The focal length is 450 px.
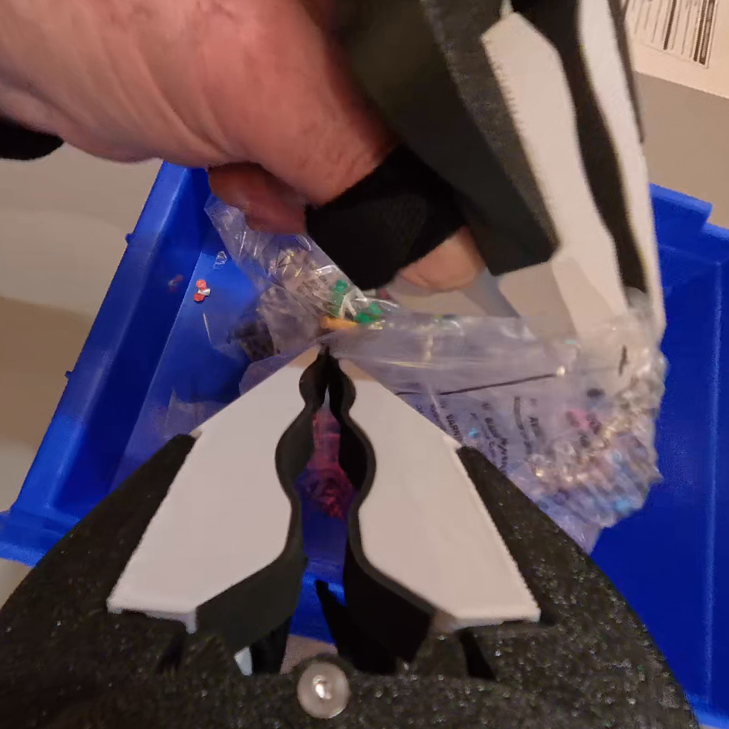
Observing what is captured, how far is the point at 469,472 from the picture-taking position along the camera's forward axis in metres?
0.088

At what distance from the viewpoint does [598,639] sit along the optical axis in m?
0.060

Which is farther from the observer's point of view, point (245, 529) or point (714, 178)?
point (714, 178)

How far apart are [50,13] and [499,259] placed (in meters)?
0.101

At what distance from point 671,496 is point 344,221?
0.703 feet

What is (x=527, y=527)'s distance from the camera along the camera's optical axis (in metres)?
0.077

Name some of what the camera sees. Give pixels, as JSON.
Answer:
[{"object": "clear plastic bags", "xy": [603, 416]}]

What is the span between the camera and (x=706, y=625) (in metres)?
0.187

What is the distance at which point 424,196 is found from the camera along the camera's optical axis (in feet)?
0.316

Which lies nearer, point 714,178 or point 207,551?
point 207,551

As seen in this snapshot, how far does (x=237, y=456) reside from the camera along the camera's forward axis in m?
0.088

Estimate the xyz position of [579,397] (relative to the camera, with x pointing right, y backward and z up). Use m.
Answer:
(0.056, -0.124, -0.010)

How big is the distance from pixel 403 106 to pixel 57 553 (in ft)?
0.295

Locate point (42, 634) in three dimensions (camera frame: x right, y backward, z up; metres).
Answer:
(-0.043, -0.054, -0.036)

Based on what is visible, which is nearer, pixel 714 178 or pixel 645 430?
pixel 645 430

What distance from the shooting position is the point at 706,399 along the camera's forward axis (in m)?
0.226

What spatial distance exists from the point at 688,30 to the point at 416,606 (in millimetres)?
779

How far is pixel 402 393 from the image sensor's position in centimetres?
14.6
